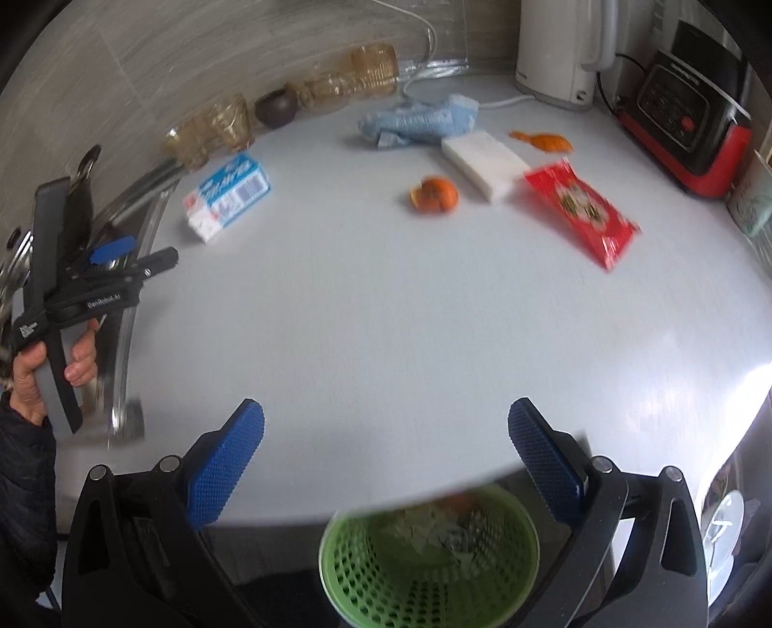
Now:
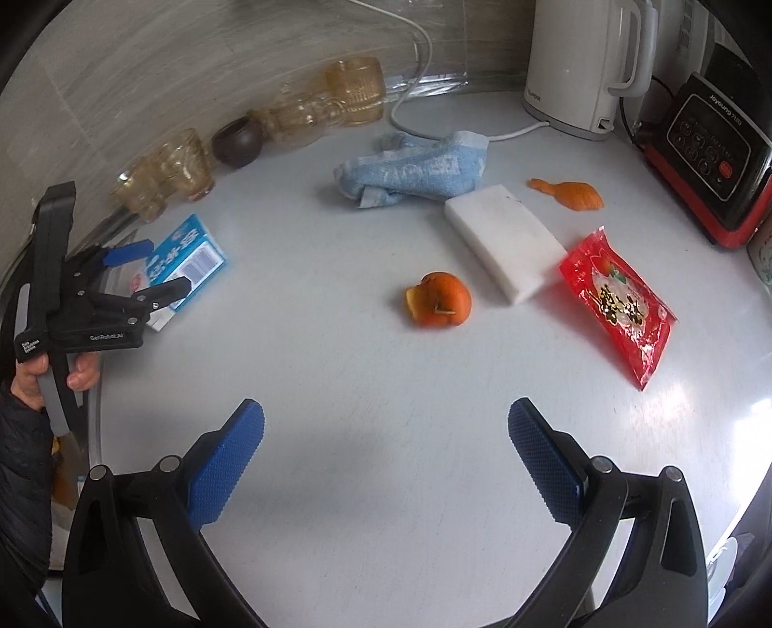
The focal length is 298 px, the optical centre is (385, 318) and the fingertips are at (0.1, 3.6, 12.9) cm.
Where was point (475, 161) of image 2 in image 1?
[466, 116]
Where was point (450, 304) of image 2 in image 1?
[442, 196]
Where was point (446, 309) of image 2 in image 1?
[439, 198]
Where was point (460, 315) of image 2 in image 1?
[449, 204]
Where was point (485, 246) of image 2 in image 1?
[469, 165]
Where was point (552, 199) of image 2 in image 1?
[529, 145]
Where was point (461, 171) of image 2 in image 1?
[453, 121]
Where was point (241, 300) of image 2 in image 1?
[283, 211]
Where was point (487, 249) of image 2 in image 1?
[471, 166]
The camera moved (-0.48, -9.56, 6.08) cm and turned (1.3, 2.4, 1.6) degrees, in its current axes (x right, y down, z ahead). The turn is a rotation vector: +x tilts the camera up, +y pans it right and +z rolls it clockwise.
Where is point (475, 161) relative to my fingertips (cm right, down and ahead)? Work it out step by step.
In image 1: (466, 116)
Lens distortion: too large to triangulate
Depth ≈ 24.2 cm
Right of the camera ≈ 8.5 cm
Down from the camera ≈ -14.7 cm
Offset = (right, down, depth) - fingertips = (8.5, -14.7, 24.2) - (0.1, 3.6, 12.9) = (8.4, -18.3, 11.3) cm
Between the fingers? no
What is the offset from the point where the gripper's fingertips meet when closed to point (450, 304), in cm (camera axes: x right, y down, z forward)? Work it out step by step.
In image 1: (442, 196)
Lens distortion: too large to triangulate
Depth ≈ 18.6 cm
Right of the camera = (x - centre x) · depth / focal length = (450 - 385) · 18.6 / 298 = 4.1 cm
Down from the camera = (y - centre y) · depth / focal length = (304 - 318) · 18.6 / 298 = -0.9 cm
Offset = (right, down, depth) - fingertips = (4.1, -0.9, 18.6) - (0.1, 3.6, 12.9) = (4.0, -4.5, 5.7) cm
Between the fingers? no
